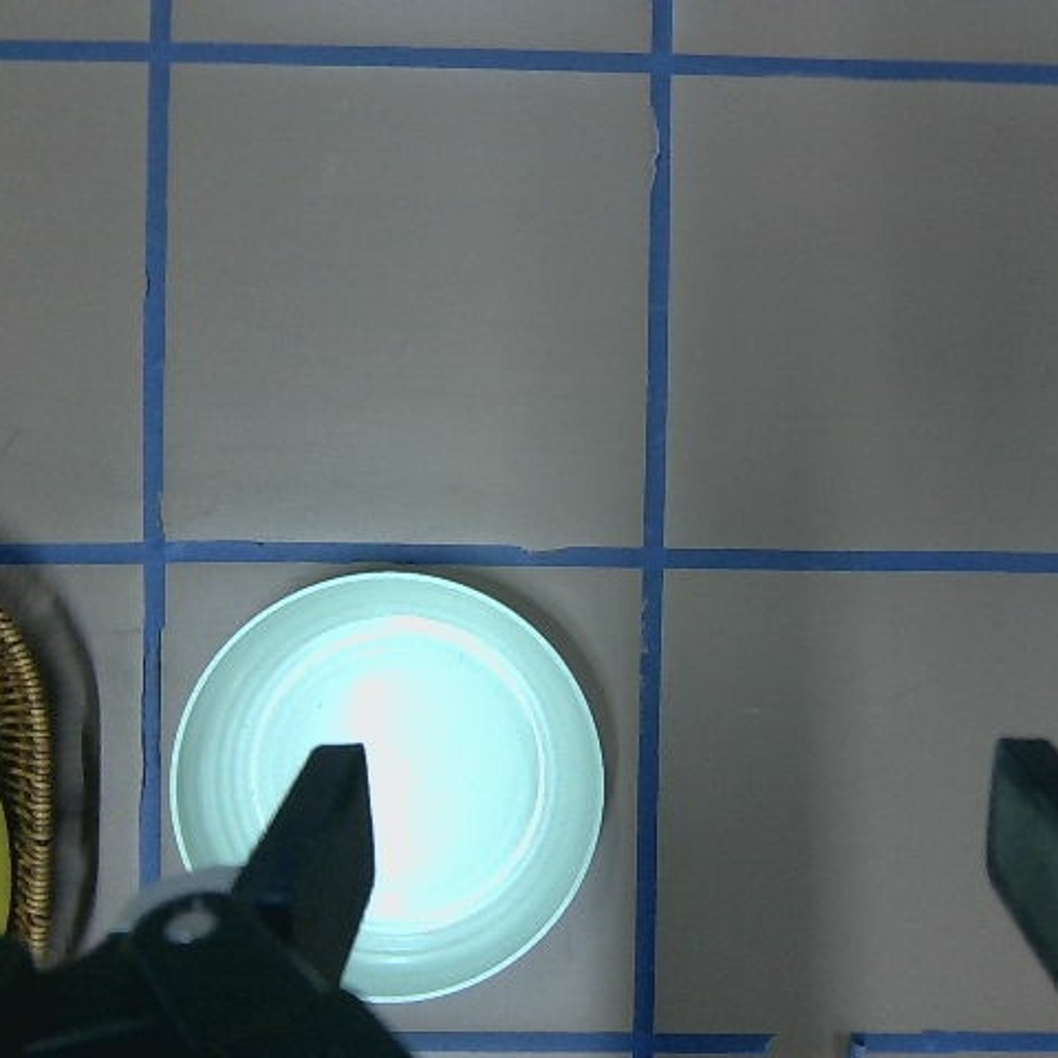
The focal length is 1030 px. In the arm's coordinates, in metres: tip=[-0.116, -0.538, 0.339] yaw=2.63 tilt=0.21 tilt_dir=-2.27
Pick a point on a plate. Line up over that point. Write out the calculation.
Plate: at (417, 666)
Spot straight below the gripper: (617, 606)
Error right in the image ≈ -0.095 m
Error up in the image ≈ -0.026 m
Image right, in the arm's axes = (cos(yaw), sin(yaw)) = (cos(2.63), sin(2.63)) = (-0.872, 0.490)
Image up, in the arm's axes = (-sin(yaw), cos(yaw)) = (-0.490, -0.872)
Move = error right × image right + error up × image up = -0.095 × (-0.872, 0.490) + (-0.026) × (-0.490, -0.872) = (0.096, -0.024) m
Goal = tip + move = (-0.116, -0.538) + (0.096, -0.024) = (-0.020, -0.562) m
Length of the move = √(0.096² + (-0.024)²) = 0.099 m
Already lined up (within 0.02 m)? 0.099 ≥ 0.02, so no
